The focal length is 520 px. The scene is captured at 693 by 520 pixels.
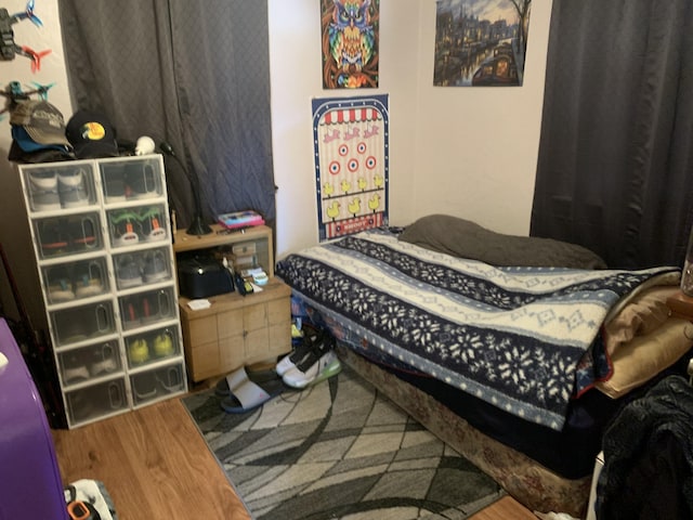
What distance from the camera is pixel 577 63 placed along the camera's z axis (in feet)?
8.30

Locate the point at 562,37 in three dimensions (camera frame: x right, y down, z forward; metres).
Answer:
(1.06, -1.10, 2.57)

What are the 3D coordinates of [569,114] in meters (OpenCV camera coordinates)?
(1.12, -0.73, 2.62)

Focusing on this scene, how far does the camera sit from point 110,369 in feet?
7.60

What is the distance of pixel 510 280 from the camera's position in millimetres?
2496

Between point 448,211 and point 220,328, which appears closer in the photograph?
point 220,328

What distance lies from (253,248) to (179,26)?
1.14 meters

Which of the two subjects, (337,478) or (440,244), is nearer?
(337,478)

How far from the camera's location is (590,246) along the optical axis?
264cm

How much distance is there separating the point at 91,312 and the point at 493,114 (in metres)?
2.36

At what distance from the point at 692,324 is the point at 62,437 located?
2435 millimetres

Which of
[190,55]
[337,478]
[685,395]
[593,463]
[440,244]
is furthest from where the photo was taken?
[440,244]

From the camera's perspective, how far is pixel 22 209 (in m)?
2.35

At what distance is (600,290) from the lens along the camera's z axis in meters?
1.86

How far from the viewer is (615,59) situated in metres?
2.38

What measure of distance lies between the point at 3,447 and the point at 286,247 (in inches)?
87.4

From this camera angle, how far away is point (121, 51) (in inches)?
92.5

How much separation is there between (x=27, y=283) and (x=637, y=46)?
2.97 m

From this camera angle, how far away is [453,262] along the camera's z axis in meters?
2.76

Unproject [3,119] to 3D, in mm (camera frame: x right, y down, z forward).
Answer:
(-1454, -595, 2213)

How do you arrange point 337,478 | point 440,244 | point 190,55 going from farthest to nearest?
point 440,244 → point 190,55 → point 337,478

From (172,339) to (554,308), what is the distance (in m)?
1.68
